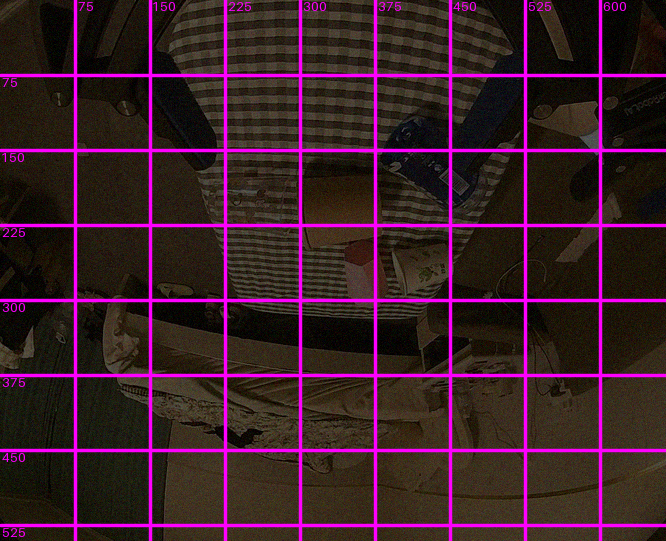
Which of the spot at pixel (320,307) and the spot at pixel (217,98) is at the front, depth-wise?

the spot at pixel (217,98)

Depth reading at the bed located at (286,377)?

53.2 in

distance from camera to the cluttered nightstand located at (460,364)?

41.9 in

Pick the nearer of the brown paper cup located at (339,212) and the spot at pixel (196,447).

the brown paper cup located at (339,212)

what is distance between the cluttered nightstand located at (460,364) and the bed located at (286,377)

32.7 in

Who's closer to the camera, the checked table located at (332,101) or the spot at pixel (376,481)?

the checked table located at (332,101)

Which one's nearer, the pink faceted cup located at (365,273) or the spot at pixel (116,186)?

the pink faceted cup located at (365,273)

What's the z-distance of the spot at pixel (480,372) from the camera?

43.6 in

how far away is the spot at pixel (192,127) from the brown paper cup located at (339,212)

8.5 in

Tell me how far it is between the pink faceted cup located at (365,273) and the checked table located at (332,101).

9.2 in

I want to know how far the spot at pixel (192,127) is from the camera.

3.3 in

